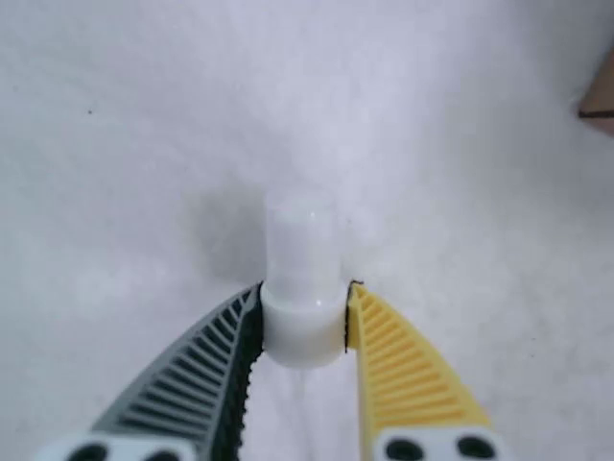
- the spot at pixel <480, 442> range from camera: 7.6 cm
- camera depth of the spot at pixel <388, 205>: 12.9 cm
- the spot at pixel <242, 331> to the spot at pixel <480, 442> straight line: 5.6 cm
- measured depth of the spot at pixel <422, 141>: 12.6 cm
